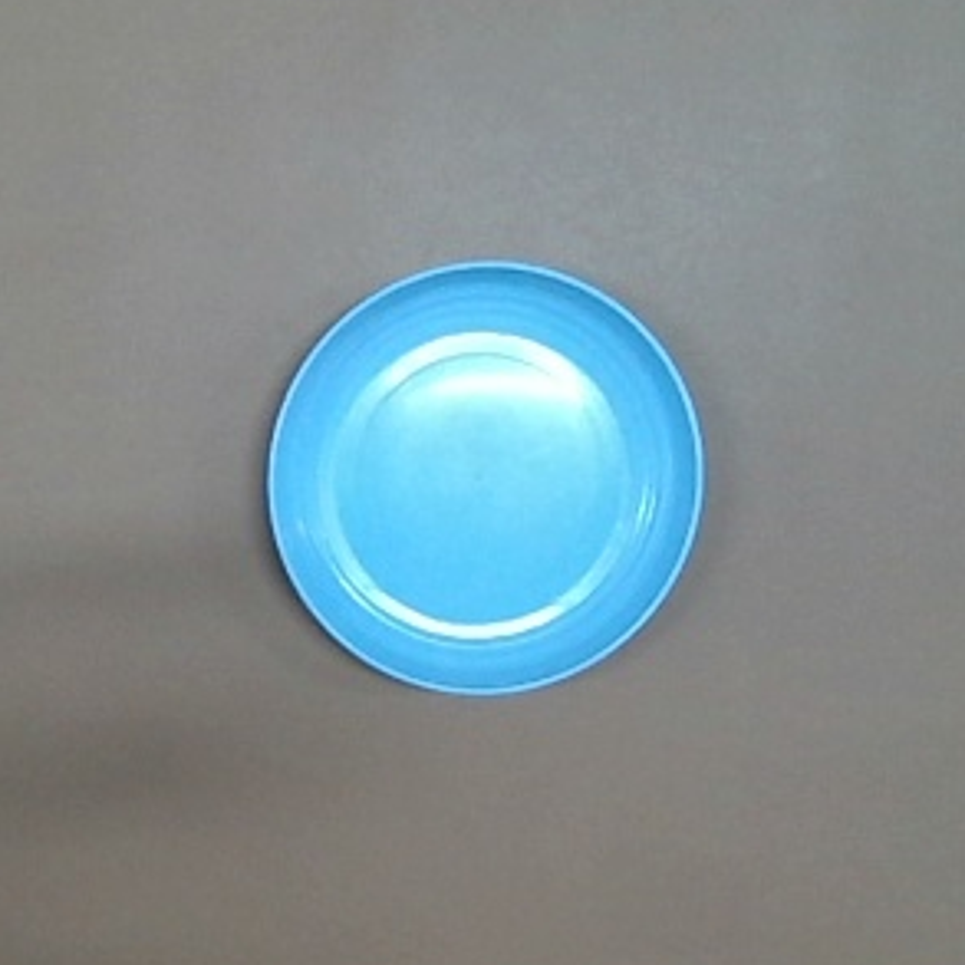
Input: the bright blue round plate at (489,446), width
In centimetres, please. Just the number.
Output: 19.6
Input: What depth does the camera see the bright blue round plate at (489,446) at? In centimetres, please. Just the number.
Output: 59.4
